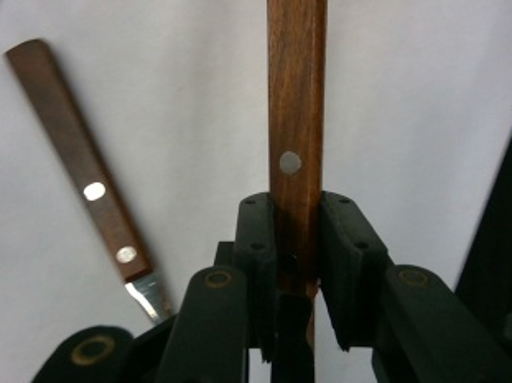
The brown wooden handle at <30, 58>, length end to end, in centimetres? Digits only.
9.7

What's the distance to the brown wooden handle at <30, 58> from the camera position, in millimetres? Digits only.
132

